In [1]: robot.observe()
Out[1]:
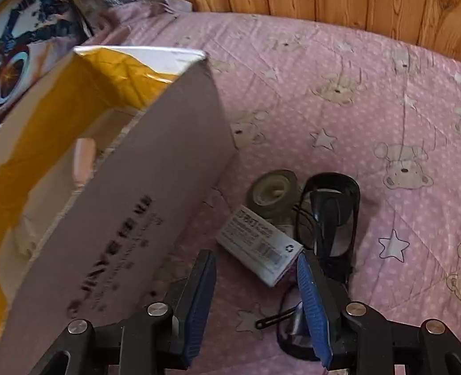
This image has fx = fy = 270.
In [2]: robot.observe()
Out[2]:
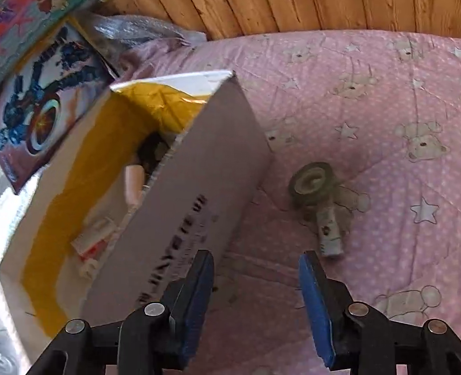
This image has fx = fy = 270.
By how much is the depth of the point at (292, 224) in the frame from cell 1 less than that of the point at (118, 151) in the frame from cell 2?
16.9 cm
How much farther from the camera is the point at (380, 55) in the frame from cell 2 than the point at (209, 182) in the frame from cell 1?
7.7 cm
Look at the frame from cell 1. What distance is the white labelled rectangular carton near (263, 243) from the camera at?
Approximately 20.2 cm
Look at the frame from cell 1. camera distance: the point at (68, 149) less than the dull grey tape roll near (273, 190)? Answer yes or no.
No
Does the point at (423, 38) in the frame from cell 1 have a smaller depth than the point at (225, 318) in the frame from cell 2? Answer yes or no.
No
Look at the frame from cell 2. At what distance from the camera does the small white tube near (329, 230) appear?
Approximately 22.6 cm
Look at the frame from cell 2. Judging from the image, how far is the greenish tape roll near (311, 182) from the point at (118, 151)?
Approximately 28.4 cm
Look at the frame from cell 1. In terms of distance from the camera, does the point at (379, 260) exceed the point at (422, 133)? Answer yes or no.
No
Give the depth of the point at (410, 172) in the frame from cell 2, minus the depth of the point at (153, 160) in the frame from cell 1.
4.9 cm
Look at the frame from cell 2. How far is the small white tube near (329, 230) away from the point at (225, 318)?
Approximately 12.4 cm
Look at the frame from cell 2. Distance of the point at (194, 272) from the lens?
Approximately 9.7 cm
